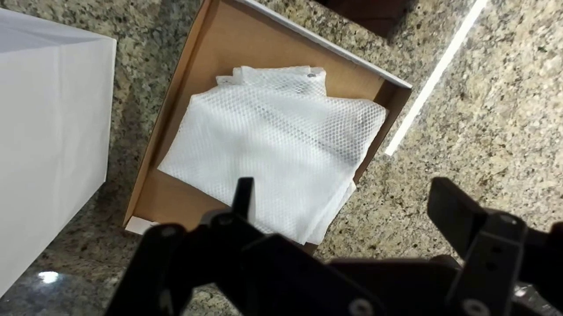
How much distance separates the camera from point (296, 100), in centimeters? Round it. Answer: 46 cm.
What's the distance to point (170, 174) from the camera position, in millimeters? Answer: 519 mm.
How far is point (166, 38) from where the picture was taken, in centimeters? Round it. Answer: 46 cm.
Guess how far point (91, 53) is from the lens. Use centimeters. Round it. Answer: 39 cm.
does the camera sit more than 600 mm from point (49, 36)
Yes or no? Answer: No.
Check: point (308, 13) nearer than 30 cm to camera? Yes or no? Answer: No.
